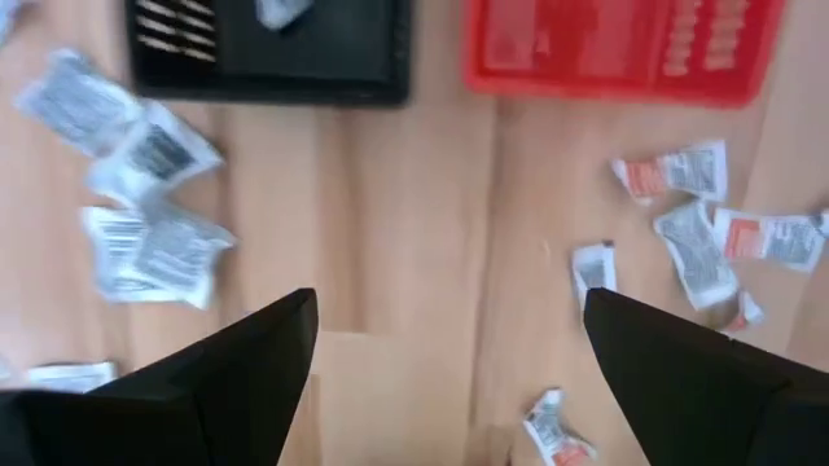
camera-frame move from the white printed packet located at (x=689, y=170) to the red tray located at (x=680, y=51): 19 mm to the left, 51 mm up and 23 mm back
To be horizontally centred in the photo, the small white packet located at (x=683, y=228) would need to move left.
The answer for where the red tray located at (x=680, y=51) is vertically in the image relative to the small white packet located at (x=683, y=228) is up.
